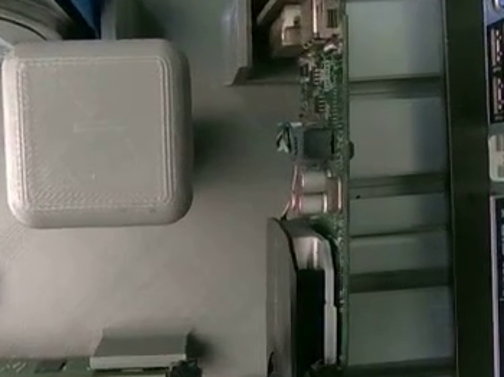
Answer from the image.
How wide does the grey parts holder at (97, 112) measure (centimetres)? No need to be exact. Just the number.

3

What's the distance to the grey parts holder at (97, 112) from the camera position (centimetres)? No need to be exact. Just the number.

9

